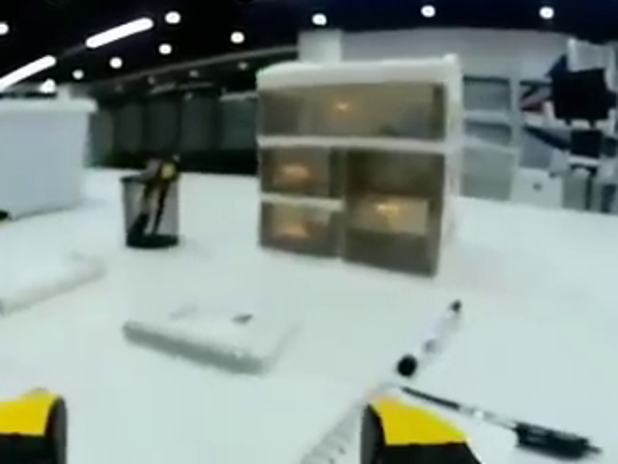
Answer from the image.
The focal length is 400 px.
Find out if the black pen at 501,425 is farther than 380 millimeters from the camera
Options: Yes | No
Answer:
No
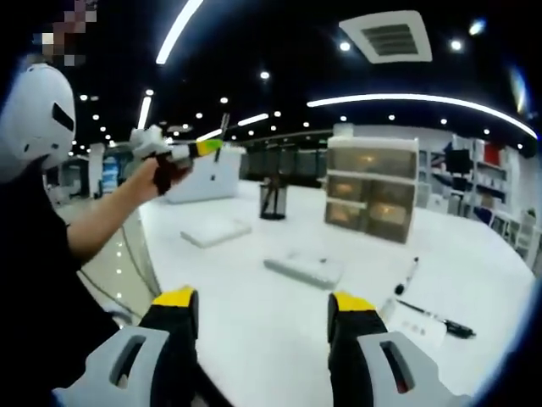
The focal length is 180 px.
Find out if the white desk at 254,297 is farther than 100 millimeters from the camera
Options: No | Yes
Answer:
Yes
